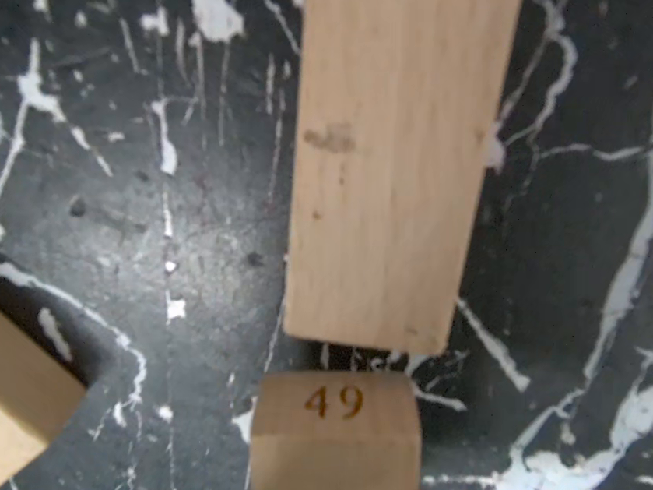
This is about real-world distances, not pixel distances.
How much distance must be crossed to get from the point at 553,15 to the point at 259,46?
4.1 centimetres

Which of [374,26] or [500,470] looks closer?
[374,26]

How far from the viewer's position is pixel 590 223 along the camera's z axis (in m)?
0.08

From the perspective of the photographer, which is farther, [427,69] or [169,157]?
[169,157]

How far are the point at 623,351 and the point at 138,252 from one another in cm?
8.5

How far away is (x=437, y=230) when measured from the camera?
7.0cm

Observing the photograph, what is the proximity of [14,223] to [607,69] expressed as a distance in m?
0.10

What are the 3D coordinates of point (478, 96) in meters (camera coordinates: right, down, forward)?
(0.018, -0.017, 0.062)

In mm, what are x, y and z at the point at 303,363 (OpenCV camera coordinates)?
(-4, 20, 98)

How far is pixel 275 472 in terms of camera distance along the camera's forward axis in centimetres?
8.3

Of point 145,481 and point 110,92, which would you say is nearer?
point 110,92

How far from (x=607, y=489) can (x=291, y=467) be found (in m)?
0.07

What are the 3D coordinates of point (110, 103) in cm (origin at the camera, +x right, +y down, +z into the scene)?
(-3.3, -2.1, 8.1)

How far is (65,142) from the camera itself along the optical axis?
0.278 ft

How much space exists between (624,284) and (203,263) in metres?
0.07

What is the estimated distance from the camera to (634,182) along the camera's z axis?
7.7cm

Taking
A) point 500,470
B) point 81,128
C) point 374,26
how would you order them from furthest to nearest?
point 500,470, point 81,128, point 374,26

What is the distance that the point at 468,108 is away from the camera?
2.48 inches

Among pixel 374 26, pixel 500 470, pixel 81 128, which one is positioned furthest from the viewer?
pixel 500 470

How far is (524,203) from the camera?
0.265 feet

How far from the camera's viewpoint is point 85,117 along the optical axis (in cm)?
8.3

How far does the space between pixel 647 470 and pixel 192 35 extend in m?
0.11

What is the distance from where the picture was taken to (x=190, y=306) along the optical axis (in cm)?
9.5
